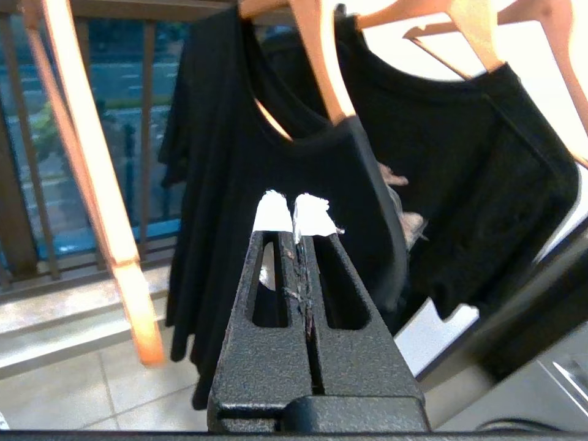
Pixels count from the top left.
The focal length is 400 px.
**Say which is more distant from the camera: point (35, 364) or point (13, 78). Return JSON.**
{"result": "point (35, 364)"}

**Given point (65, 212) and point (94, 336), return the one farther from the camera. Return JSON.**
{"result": "point (94, 336)"}

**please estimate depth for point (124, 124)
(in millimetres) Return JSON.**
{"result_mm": 907}

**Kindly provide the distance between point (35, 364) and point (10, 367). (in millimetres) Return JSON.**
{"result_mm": 70}

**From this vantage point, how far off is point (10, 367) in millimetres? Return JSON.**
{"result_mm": 1131}

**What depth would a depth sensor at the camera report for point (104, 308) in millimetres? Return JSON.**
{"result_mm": 1148}

